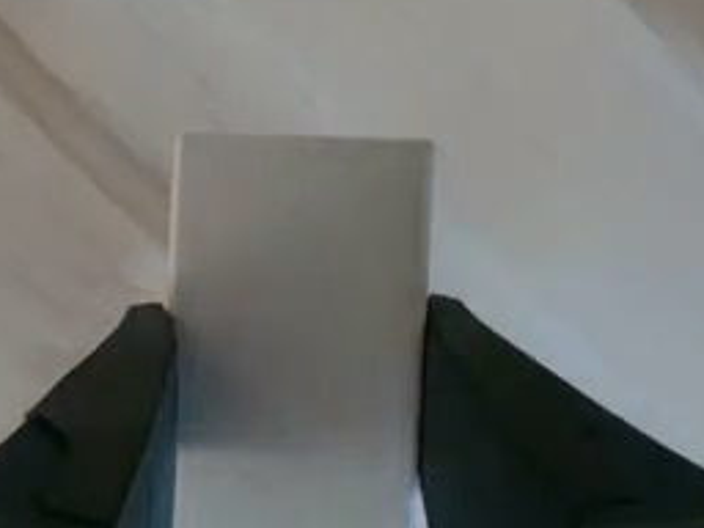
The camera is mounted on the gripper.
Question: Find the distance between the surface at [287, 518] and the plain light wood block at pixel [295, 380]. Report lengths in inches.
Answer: 0.7

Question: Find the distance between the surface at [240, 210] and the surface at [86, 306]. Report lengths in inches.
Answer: 3.3

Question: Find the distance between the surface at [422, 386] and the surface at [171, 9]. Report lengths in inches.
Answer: 3.8

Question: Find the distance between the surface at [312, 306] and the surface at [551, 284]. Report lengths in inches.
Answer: 3.6

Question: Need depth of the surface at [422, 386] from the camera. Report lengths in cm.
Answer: 10.0

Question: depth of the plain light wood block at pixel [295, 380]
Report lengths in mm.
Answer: 104

